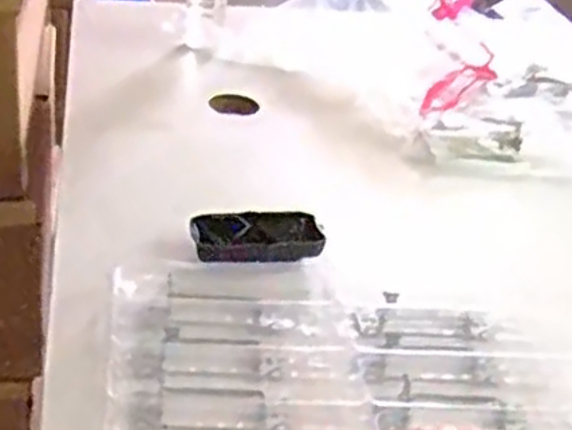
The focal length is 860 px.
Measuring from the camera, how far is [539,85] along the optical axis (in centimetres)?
106.6

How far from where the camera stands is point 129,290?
631 mm

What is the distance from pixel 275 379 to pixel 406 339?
0.107 m

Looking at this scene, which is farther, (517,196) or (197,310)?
(517,196)

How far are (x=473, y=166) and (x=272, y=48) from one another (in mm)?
330

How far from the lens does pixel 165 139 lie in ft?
2.916

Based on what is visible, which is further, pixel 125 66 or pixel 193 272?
pixel 125 66

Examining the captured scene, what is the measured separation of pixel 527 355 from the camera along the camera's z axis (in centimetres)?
64.1

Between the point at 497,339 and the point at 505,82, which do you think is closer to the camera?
the point at 497,339

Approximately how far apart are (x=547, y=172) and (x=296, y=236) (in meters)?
0.342

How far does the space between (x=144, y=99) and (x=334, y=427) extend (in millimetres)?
533

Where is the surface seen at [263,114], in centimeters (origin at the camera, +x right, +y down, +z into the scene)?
(-2.6, -11.5, 97.5)

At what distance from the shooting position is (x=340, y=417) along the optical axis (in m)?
0.556

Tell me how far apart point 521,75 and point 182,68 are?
1.389 feet

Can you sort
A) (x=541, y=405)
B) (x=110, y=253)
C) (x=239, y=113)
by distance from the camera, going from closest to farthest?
(x=541, y=405), (x=110, y=253), (x=239, y=113)

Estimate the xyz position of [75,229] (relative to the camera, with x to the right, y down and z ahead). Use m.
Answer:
(-0.181, 0.013, 0.730)

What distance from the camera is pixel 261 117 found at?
3.183ft

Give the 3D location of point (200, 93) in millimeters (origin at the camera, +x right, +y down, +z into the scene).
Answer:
(-103, -146, 1020)

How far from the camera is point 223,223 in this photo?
28.30 inches

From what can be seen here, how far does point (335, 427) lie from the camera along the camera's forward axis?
55.4cm

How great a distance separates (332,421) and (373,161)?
40.1 cm

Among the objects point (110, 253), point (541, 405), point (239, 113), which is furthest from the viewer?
point (239, 113)

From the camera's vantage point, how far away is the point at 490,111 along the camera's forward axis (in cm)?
101.7
